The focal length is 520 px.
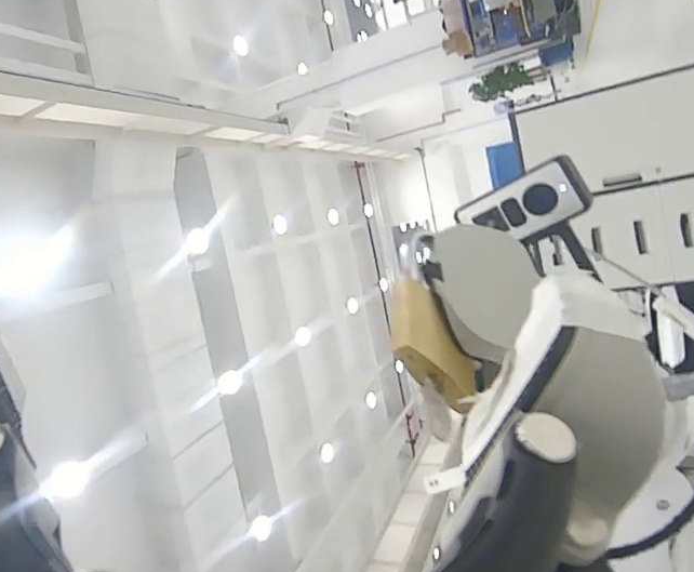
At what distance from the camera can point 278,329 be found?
17.470ft

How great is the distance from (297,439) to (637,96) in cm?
437.4

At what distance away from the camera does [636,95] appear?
1821mm

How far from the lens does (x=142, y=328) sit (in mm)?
3871

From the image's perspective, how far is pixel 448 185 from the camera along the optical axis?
6.076 meters

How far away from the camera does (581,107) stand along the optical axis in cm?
186.9

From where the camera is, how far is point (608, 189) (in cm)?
184.2

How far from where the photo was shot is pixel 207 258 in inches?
190.60

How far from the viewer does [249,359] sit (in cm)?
495.8

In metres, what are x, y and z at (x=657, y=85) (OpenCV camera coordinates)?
(0.963, -0.628, 1.806)

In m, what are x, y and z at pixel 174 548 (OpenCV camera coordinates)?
(-1.349, 2.144, 4.033)

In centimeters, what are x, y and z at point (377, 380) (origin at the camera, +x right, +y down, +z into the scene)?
(39.5, 112.8, 663.8)

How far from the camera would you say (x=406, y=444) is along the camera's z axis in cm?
693.0
